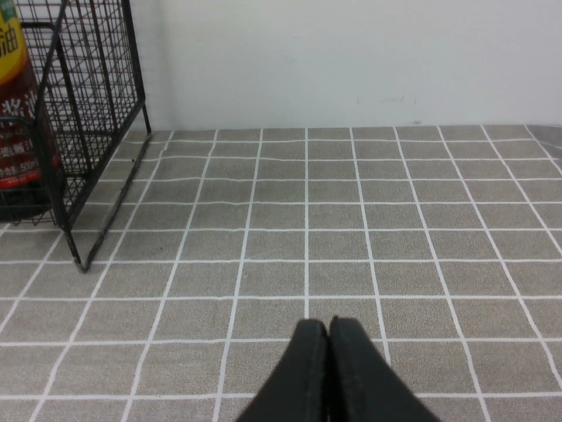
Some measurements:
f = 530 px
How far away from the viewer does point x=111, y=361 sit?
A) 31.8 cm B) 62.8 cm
A
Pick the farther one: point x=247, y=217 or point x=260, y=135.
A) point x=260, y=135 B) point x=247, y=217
A
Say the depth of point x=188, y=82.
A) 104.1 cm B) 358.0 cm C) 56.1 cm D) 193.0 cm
C
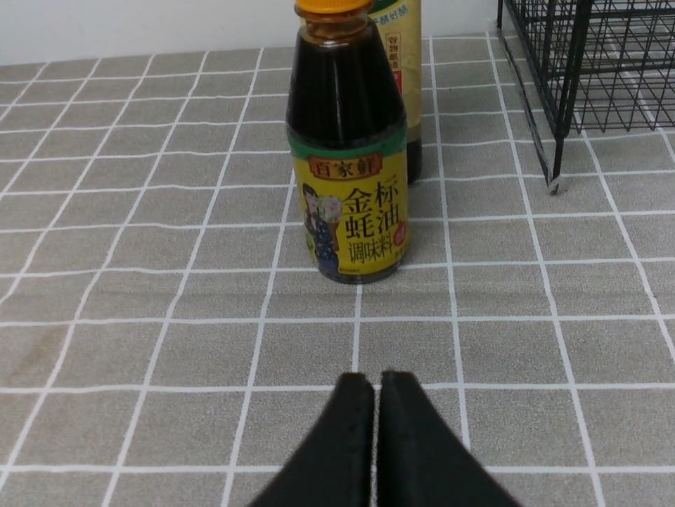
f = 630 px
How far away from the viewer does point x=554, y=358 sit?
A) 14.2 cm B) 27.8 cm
B
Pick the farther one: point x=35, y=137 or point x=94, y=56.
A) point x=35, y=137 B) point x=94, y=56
B
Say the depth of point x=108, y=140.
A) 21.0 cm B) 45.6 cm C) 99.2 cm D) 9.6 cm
B
